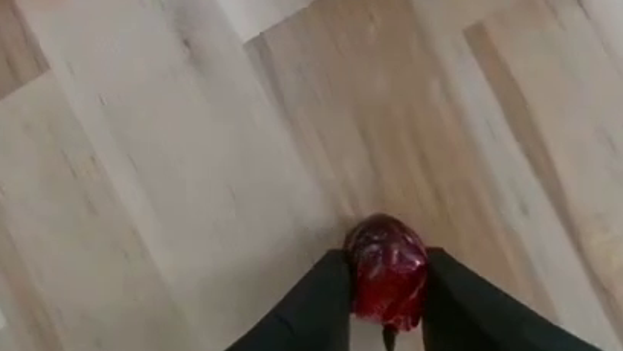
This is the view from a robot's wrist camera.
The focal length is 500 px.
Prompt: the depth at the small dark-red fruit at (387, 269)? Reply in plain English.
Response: Roughly 9.5 cm from the viewpoint.

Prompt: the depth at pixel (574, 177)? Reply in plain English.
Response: Roughly 10.4 cm from the viewpoint.

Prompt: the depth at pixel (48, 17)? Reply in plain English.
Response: Roughly 12.5 cm from the viewpoint.

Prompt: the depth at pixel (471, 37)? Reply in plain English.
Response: Roughly 10.7 cm from the viewpoint.

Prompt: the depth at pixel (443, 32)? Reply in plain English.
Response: Roughly 10.8 cm from the viewpoint.

